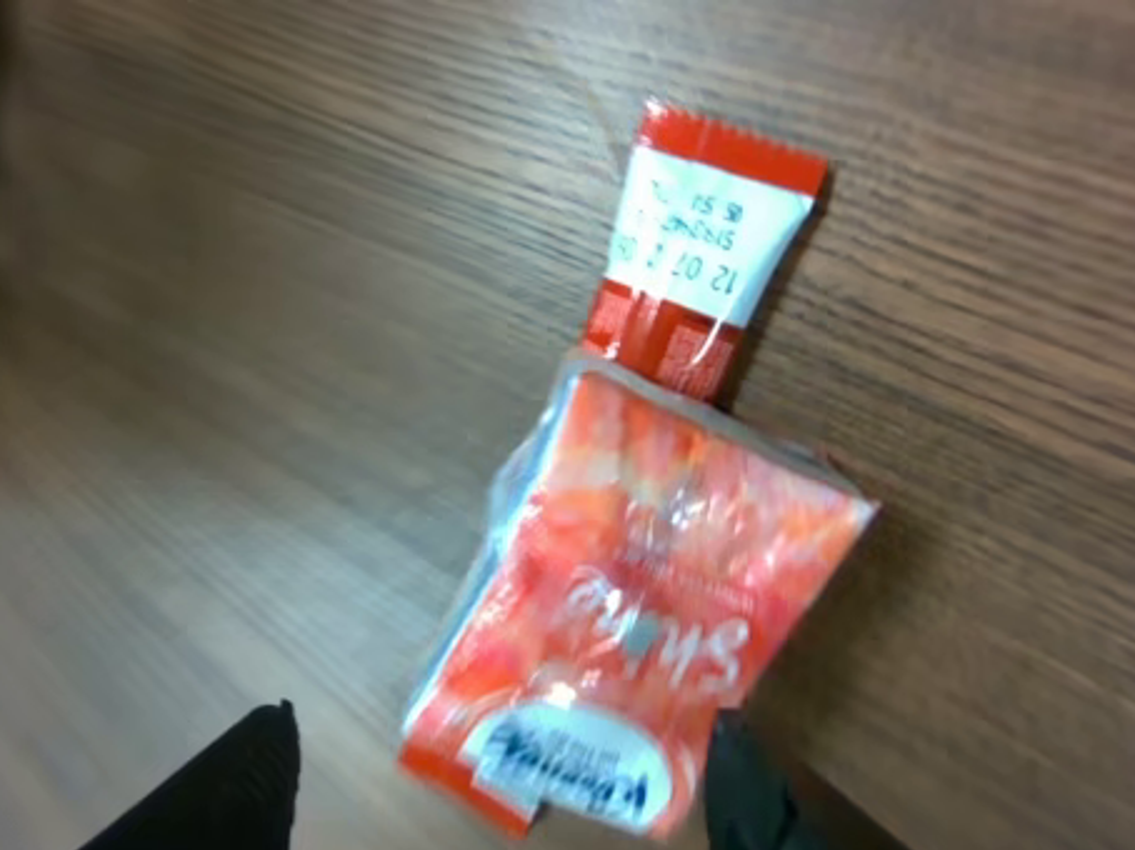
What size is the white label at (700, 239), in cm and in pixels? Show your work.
Actual size ≈ 2.9 cm
Edge pixels: (619, 215), (775, 261)
Size in pixels = √((775 - 619)² + (261 - 215)²) = 163 px
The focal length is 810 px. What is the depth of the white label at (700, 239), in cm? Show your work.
Depth = focal length × actual size / size in pixels = 810 × 2.9 / 163 = 14.4 cm
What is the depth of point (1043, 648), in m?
0.13
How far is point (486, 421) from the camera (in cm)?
18.1
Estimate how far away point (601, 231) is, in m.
0.16
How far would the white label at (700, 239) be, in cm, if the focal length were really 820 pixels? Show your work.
Depth = focal length × actual size / size in pixels = 820 × 2.9 / 163 = 14.6 cm
